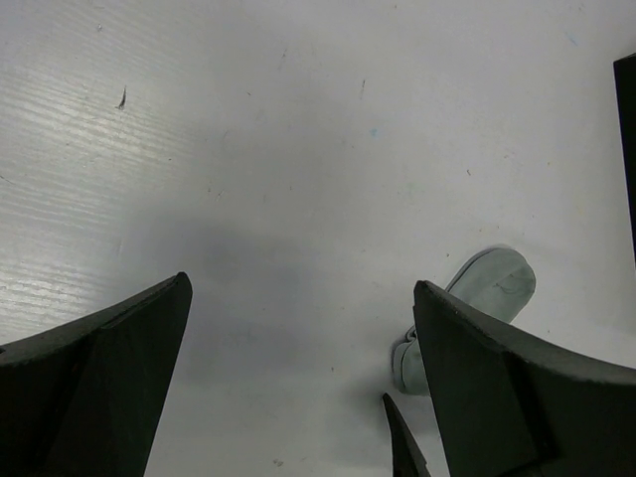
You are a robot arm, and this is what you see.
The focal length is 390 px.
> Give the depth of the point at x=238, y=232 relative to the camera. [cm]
26.8 cm
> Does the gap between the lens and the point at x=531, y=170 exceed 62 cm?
nope
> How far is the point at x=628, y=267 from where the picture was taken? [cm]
46.8 cm
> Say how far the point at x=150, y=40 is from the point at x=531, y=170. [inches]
13.6 in
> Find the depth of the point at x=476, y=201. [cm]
35.4 cm
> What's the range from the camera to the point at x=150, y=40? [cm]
23.0 cm
